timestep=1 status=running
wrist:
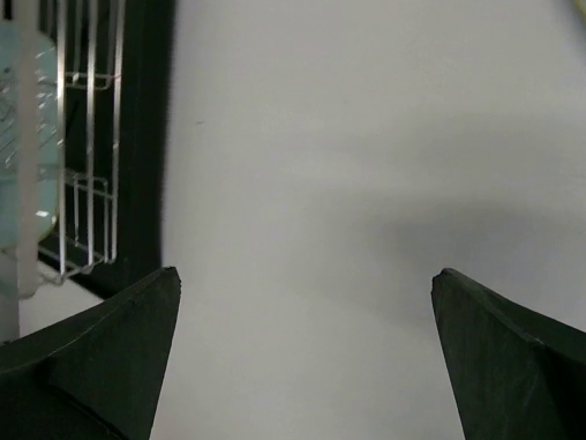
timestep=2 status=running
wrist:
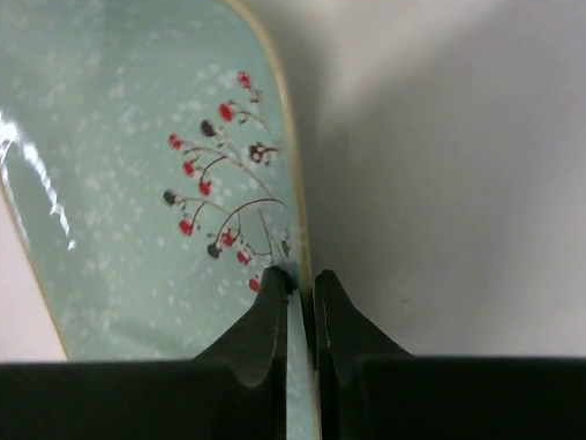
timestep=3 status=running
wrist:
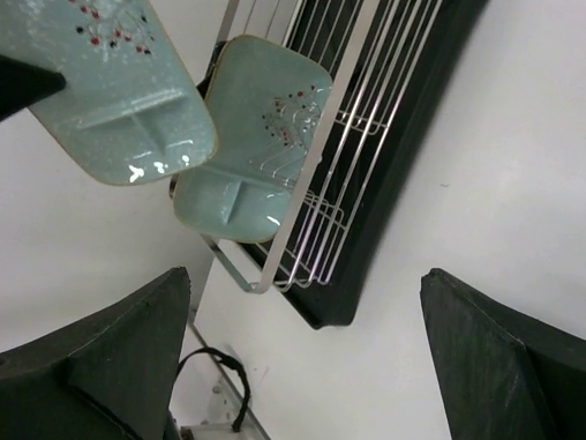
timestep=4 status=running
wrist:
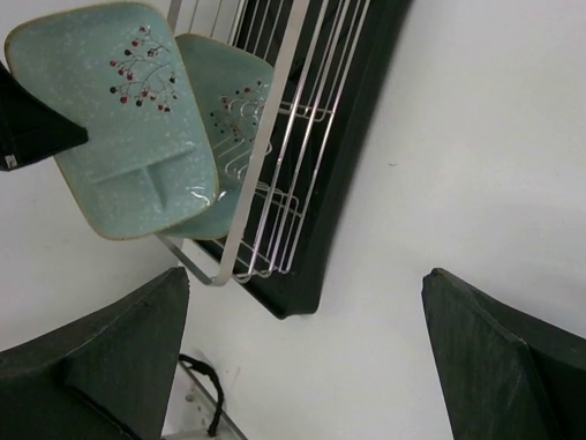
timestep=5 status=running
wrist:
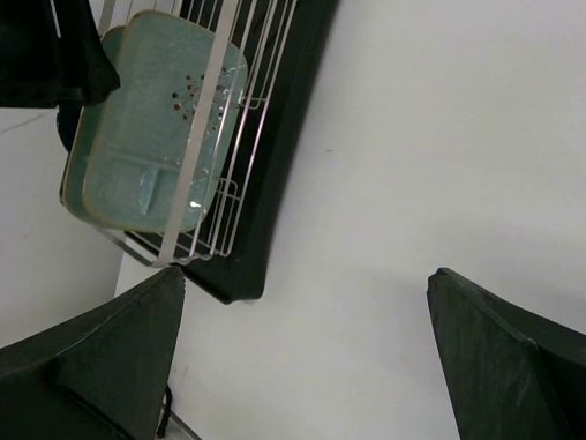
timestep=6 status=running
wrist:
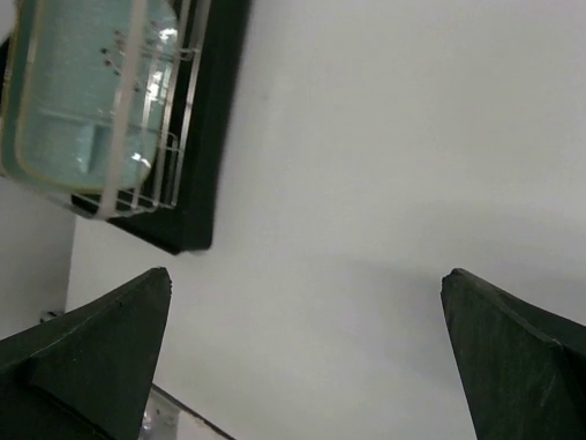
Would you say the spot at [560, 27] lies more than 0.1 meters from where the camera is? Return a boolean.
true
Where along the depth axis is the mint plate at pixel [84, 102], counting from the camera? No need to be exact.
Somewhere near 0.47 meters.
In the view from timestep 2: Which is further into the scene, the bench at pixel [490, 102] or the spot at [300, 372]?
I think the spot at [300, 372].
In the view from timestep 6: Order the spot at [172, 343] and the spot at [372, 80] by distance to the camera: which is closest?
The spot at [372, 80] is nearer.
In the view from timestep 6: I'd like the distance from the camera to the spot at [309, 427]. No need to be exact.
0.42 meters or so.
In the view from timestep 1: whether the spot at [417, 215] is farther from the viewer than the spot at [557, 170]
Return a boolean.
true
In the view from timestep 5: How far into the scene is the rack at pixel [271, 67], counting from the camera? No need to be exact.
0.48 meters.
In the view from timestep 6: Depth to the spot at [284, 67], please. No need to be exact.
Around 0.47 meters.
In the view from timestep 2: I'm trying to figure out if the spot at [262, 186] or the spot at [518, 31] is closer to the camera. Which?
The closer one is the spot at [518, 31].
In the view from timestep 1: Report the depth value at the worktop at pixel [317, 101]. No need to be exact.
0.34 meters or so.
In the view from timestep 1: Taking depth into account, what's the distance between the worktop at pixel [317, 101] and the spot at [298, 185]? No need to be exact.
About 0.07 meters.
